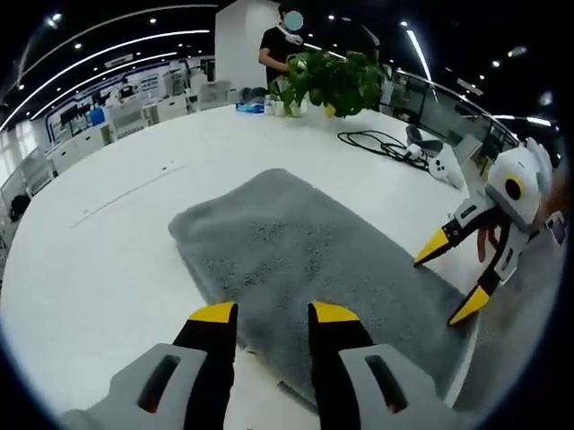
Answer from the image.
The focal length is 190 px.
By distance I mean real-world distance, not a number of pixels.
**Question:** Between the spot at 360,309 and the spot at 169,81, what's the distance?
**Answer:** It's about 368.9 centimeters.

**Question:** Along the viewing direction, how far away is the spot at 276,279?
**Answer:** The depth is 16.1 centimeters.

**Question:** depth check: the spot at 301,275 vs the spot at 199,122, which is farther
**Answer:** The spot at 199,122 is further.

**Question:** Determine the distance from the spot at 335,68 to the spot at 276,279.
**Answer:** It comes to 59.0 centimeters.

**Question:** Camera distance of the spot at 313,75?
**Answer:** Somewhere near 45.5 centimeters.

